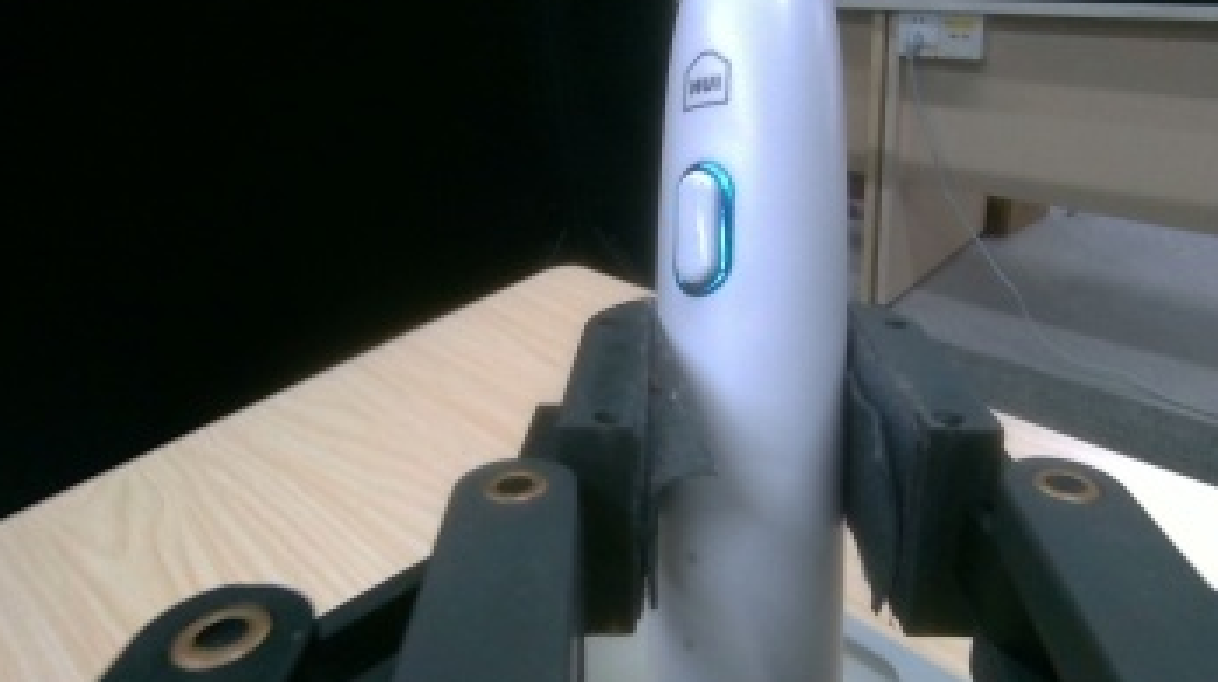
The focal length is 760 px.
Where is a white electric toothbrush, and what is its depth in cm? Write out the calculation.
Pixel: (750, 285)
Edges: (661, 309), (846, 314)
Apparent size = √((846 − 661)² + (314 − 309)²) = 185 px
Actual size ≈ 2.3 cm
Depth = focal length × actual size ÷ apparent size = 760 × 2.3 ÷ 185 = 9.4 cm
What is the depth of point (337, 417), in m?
0.460
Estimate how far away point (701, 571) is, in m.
0.093
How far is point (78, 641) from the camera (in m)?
0.326
